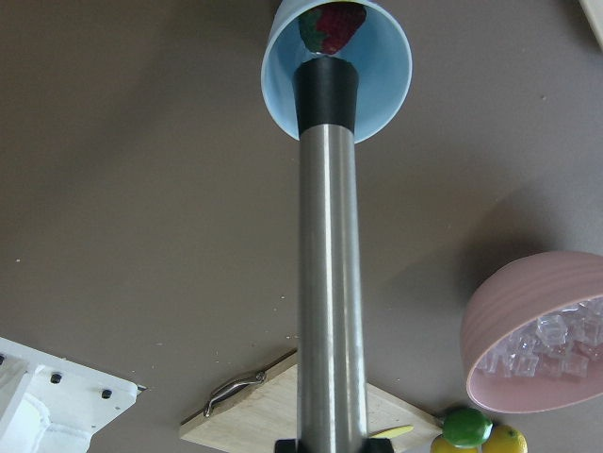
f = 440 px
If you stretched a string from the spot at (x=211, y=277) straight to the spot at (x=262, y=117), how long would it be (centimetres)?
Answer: About 18 cm.
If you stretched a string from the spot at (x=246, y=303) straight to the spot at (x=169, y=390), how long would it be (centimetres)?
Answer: About 19 cm.
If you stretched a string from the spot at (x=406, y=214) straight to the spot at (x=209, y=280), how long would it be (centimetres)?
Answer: About 20 cm.
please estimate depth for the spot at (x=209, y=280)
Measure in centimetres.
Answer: About 43 cm.
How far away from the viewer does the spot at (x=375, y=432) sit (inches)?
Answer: About 26 in.
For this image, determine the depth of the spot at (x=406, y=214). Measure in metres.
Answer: About 0.40 m.
